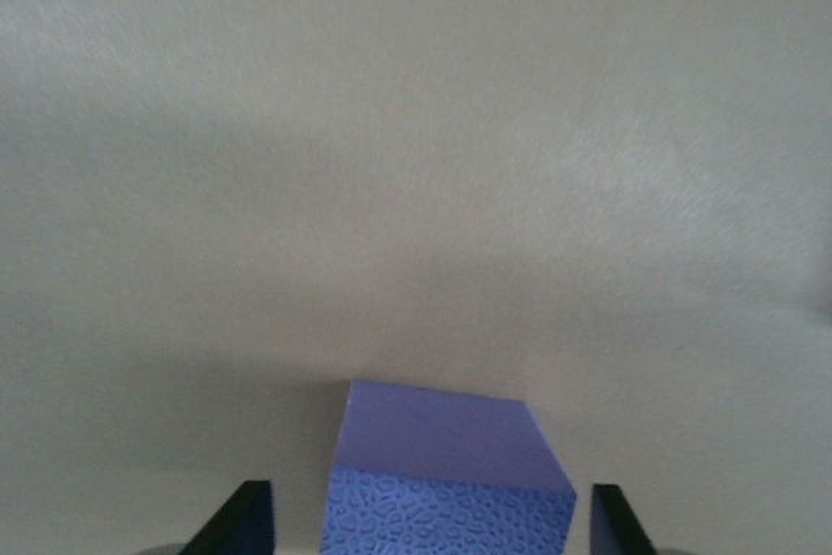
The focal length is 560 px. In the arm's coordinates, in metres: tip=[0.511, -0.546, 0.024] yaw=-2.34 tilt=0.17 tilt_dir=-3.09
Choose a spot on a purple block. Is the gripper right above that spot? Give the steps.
Purple block: pixel (441, 523)
Where the gripper would land: (431, 517)
Error right in the image ≈ 0.002 m
Error up in the image ≈ 0.017 m
Image right, in the arm's axes = (cos(yaw), sin(yaw)) = (cos(-2.34), sin(-2.34)) = (-0.696, -0.718)
Image up, in the arm's axes = (-sin(yaw), cos(yaw)) = (0.718, -0.696)
Move = error right × image right + error up × image up = 0.002 × (-0.696, -0.718) + 0.017 × (0.718, -0.696) = (0.011, -0.013) m
New position = tip + move = (0.511, -0.546) + (0.011, -0.013) = (0.522, -0.559) m
Distance to move = √(0.011² + (-0.013)²) = 0.017 m
Lined up (within 0.02 m)? 0.017 < 0.02, so yes
